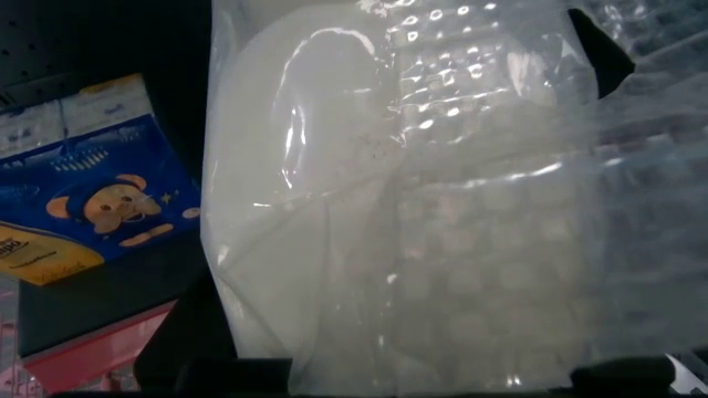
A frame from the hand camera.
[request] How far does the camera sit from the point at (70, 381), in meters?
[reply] 0.316 meters
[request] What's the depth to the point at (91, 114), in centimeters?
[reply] 23.8 centimeters
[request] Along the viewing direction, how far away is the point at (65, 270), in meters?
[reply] 0.322 meters
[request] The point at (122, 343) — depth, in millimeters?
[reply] 319 millimeters
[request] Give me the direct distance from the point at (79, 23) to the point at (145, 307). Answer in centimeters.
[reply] 32.4 centimeters
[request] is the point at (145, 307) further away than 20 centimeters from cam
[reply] yes
